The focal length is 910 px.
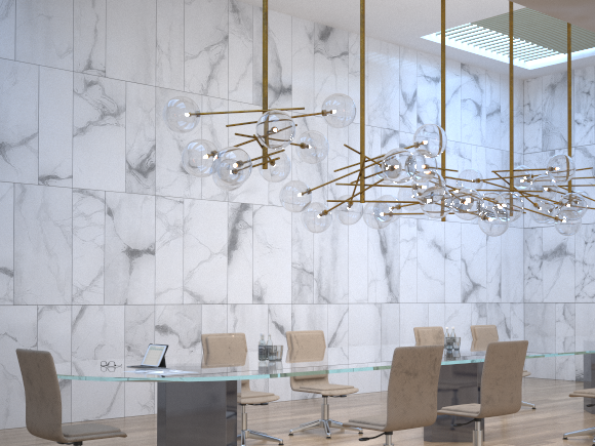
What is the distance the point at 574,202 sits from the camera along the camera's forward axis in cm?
889

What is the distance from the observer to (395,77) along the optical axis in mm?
13267

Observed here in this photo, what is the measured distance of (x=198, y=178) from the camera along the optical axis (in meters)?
11.0

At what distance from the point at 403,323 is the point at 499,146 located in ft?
11.9

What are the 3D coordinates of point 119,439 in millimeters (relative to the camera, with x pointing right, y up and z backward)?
(-1664, -2030, -8576)

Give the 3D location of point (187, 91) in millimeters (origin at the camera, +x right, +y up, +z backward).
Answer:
(-1286, 1537, -10983)

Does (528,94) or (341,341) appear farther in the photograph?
(528,94)

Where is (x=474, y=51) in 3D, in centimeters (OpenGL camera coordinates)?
(266, 257, -1367)

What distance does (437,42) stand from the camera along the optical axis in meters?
13.1

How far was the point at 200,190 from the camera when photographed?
11012mm

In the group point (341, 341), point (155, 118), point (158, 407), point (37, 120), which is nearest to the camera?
point (158, 407)

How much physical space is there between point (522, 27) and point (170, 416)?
8462 mm

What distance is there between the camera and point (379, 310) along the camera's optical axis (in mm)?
12772

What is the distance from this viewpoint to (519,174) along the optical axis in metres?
9.60

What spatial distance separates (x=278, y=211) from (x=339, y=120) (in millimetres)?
4464

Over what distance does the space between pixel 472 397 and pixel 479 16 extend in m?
5.75

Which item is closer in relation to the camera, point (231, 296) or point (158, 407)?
point (158, 407)

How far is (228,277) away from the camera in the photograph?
440 inches

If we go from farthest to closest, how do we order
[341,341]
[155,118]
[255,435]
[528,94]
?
1. [528,94]
2. [341,341]
3. [155,118]
4. [255,435]

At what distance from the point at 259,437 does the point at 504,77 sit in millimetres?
8853

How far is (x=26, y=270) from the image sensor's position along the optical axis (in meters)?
9.59

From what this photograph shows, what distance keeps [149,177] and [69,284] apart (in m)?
1.55

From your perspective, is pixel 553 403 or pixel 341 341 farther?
pixel 341 341
